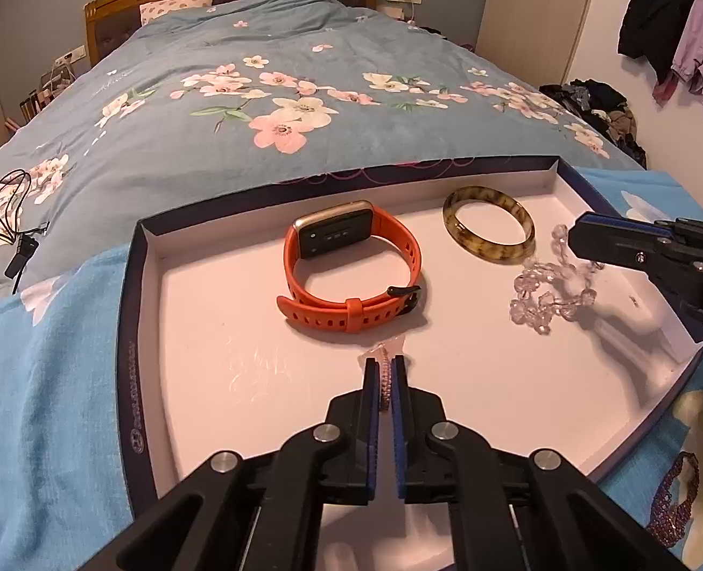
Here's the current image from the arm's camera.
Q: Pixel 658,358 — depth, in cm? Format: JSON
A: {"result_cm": 13.9}
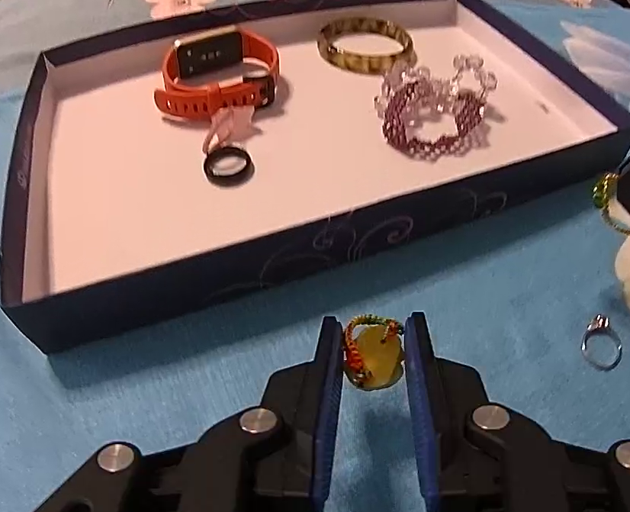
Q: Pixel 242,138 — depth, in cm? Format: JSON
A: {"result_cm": 22.5}
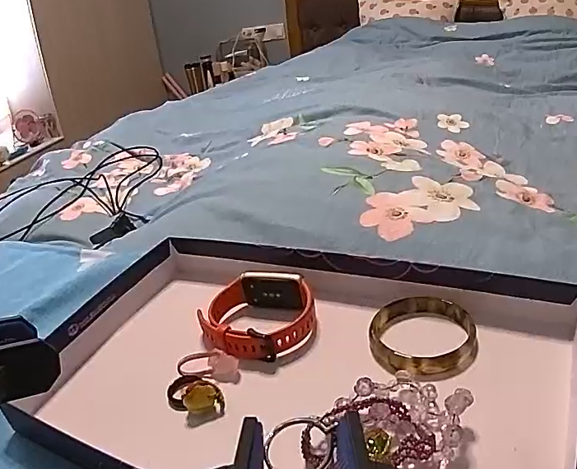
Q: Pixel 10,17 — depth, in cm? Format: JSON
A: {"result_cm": 218.2}
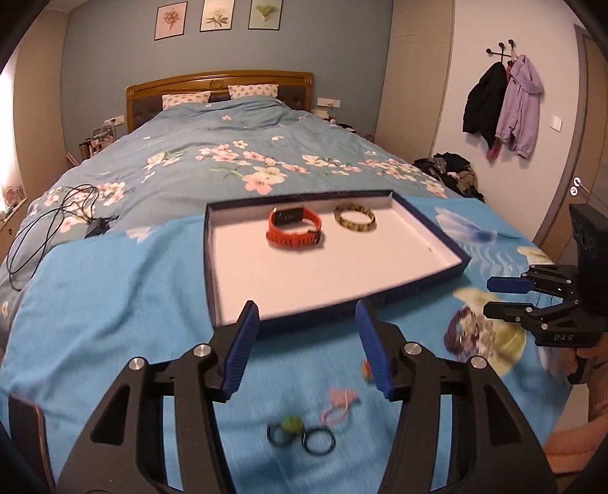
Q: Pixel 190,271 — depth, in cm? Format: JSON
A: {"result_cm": 22.5}
